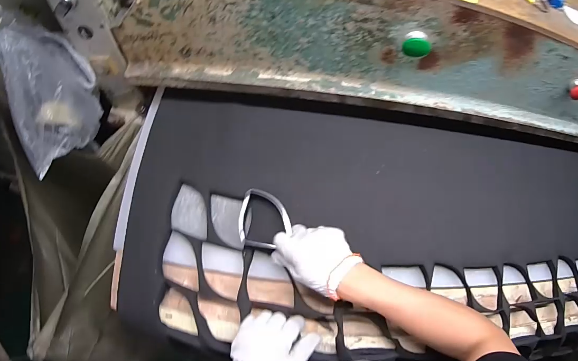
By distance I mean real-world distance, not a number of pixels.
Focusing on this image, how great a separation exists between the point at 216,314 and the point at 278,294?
11.1cm

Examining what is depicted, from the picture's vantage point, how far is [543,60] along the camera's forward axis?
1.192 feet

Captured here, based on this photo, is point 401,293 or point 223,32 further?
point 223,32

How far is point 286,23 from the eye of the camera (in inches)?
16.04

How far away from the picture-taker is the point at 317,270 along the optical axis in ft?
1.37

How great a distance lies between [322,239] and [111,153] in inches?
20.31

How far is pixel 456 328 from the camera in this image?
0.35 m

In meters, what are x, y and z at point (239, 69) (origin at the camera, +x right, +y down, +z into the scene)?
(-0.085, -0.180, 0.506)

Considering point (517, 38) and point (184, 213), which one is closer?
point (517, 38)

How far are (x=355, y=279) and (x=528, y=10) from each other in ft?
1.62

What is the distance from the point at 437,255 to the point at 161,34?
574 millimetres

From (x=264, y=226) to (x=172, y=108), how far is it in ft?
0.92

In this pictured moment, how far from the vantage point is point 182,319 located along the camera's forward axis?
47.7 cm

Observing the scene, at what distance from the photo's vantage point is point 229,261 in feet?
1.72

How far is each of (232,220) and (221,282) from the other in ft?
0.35

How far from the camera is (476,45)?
378 mm

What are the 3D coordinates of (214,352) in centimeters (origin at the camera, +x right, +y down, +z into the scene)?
(-12.9, 27.3, 45.6)

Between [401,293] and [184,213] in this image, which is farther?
[184,213]

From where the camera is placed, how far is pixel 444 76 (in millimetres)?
452

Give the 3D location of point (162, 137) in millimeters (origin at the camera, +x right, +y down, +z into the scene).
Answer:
(-232, -72, 555)

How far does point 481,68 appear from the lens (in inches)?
16.44
